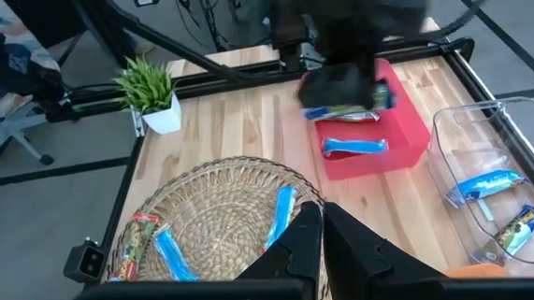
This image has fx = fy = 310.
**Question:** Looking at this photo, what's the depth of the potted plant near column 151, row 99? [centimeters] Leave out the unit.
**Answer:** 60.4

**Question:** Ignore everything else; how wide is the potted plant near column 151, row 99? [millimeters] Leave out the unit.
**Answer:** 102

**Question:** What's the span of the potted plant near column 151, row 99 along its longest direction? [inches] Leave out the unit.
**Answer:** 6.2

